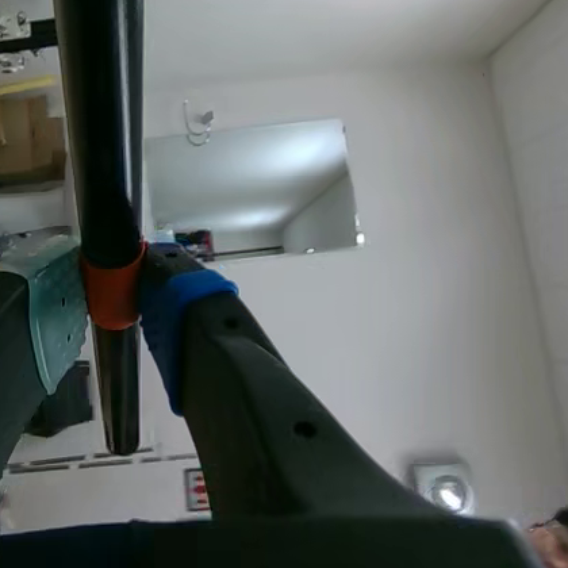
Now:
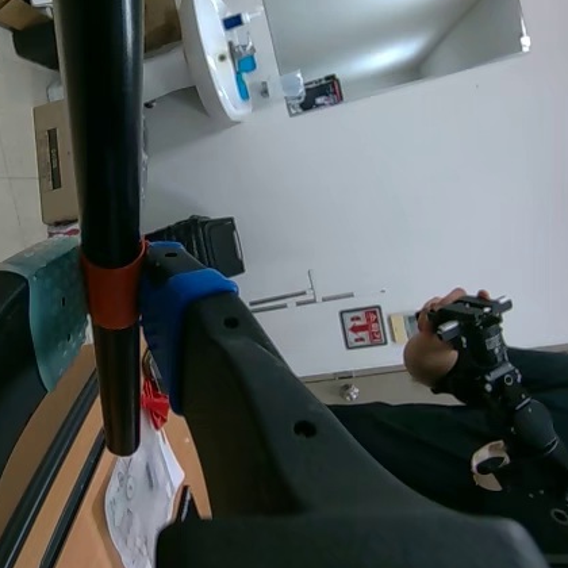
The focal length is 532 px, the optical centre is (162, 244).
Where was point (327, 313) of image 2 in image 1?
[171, 470]
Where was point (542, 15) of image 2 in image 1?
[373, 220]
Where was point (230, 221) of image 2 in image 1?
[86, 364]
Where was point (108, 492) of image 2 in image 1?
out of view
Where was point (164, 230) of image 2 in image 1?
hidden
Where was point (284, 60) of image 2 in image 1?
[159, 216]
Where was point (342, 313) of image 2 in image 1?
[187, 471]
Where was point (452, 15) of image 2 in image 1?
[304, 205]
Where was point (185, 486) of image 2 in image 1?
out of view
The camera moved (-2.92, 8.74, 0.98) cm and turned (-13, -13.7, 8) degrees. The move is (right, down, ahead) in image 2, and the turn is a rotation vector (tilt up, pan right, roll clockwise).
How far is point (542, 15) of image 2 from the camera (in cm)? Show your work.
Match in image 1: (373, 220)
Lens distortion: too large to triangulate
Estimated depth ≈ 184.8 cm
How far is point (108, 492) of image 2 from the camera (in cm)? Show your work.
Match in image 1: out of view, so can't triangulate
Estimated depth ≈ 53.1 cm
